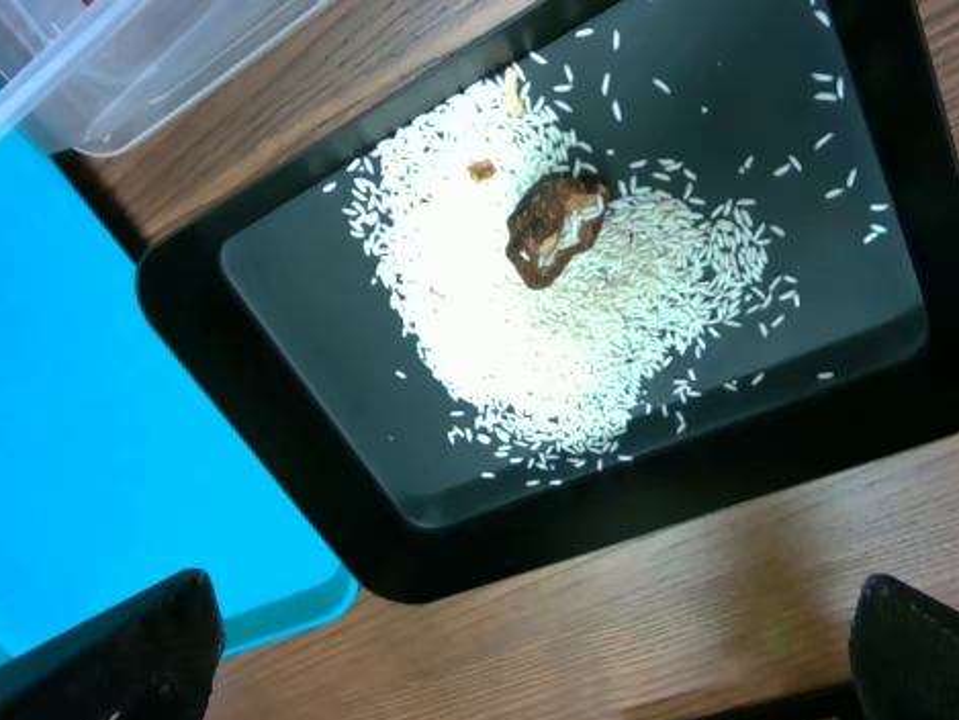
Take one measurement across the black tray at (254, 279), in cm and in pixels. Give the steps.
Real span ≈ 27.1 cm
Edge pixels: (208, 392), (951, 152)
Apparent span = √((951 - 208)² + (392 - 152)²) = 781 px
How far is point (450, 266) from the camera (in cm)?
26.3
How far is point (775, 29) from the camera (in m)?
0.213
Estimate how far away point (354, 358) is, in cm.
29.0
